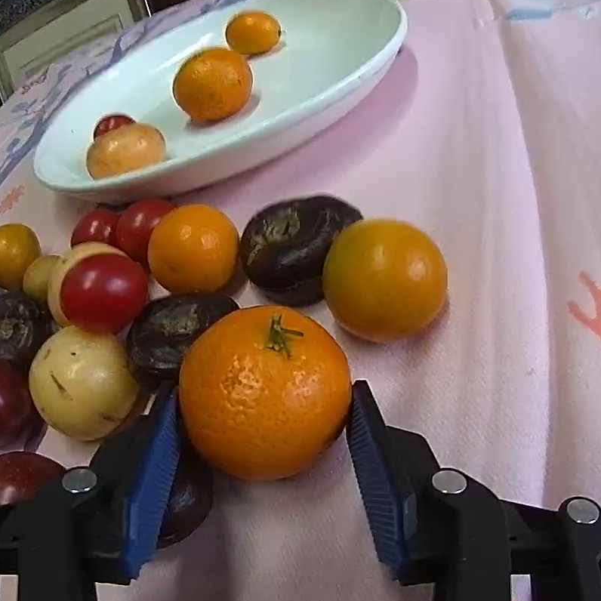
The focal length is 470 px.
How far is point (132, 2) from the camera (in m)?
1.058
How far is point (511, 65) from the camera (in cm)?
21.8
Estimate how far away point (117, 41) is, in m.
0.556
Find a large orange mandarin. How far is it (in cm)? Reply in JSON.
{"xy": [265, 379], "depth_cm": 10.2}
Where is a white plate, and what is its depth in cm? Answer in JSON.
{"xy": [340, 41], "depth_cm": 28.6}
